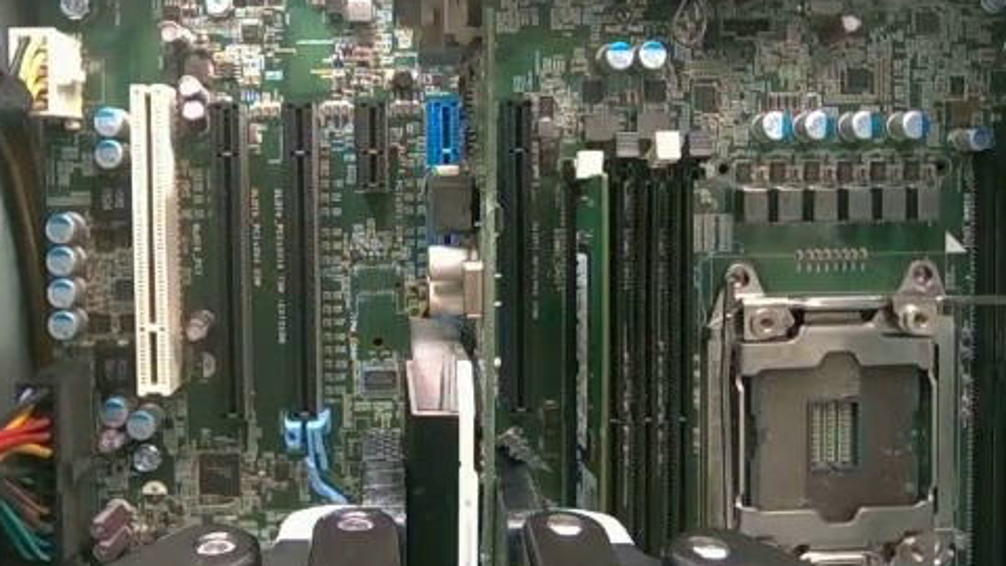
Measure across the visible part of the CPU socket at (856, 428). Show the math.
Physical size ≈ 7.6 cm
Edge pixels: (709, 428), (954, 428)
Size in pixels = 954 − 709 = 245 px
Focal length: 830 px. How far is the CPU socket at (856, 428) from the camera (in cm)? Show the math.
Distance = focal length × physical size ÷ size in pixels = 830 × 7.6 ÷ 245 = 25.7 cm
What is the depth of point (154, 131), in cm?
22.7
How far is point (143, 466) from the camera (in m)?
0.239
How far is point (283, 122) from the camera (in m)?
0.233
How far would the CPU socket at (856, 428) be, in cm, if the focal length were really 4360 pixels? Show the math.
Distance = focal length × physical size ÷ size in pixels = 4360 × 7.6 ÷ 245 = 135.2 cm
